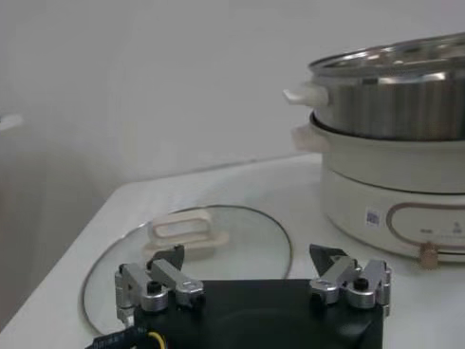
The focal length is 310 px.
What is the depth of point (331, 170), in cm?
40.0
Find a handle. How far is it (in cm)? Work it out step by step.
Position in the image: (309, 95)
Edge pixels: (284, 95), (328, 95)
Size in the image = 328 - 284 = 44 px
Actual size ≈ 5.3 cm
Distance = focal length * actual size / size in the image = 310 * 5.3 / 44 = 37.3 cm
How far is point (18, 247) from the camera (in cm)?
82.5
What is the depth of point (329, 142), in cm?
37.9
